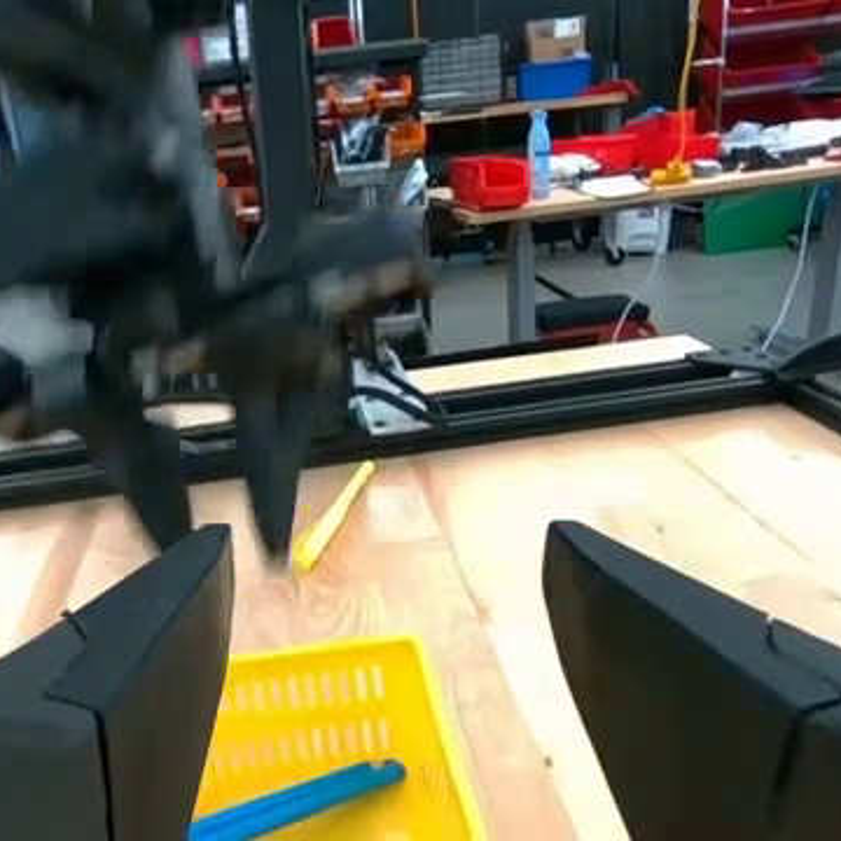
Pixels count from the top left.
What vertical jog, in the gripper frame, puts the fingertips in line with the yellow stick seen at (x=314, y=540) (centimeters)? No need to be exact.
It's 18 cm down.
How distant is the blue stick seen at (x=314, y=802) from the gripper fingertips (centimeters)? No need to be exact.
21 cm, roughly.
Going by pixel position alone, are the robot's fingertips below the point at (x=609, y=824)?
No.
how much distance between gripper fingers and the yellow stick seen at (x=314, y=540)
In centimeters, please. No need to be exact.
37 cm.
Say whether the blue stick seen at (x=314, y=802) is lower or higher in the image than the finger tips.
The blue stick seen at (x=314, y=802) is lower in the image.
